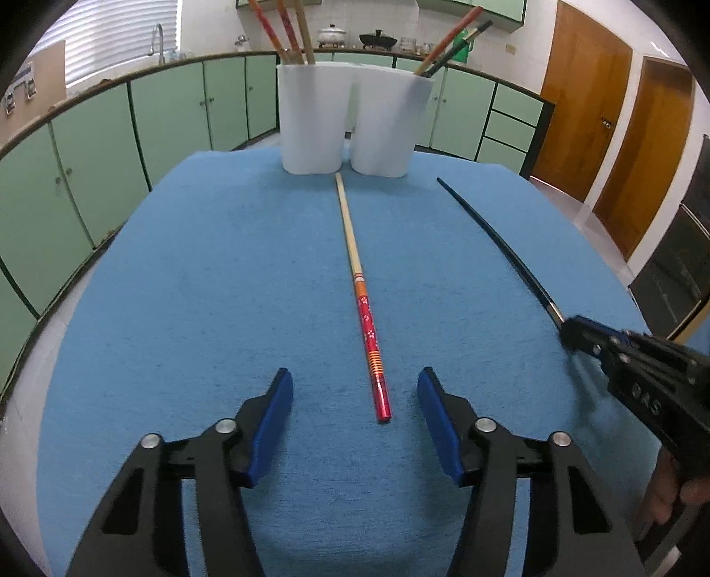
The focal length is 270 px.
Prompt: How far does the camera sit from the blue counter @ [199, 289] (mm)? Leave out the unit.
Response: 156

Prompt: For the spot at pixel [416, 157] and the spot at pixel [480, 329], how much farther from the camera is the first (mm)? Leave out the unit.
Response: 187

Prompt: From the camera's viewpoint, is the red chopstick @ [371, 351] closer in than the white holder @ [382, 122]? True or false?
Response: True

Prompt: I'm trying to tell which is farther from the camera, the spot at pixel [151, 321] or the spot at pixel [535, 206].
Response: spot at pixel [535, 206]

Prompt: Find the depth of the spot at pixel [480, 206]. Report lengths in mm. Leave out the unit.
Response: 264

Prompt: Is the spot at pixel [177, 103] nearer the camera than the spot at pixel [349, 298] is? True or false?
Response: False

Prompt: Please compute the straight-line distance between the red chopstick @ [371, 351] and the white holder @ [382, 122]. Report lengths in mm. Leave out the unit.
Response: 219

